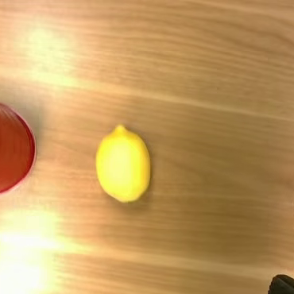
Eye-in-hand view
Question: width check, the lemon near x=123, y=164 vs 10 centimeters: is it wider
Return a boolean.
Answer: False

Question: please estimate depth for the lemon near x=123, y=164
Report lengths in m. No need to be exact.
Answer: 0.27 meters.

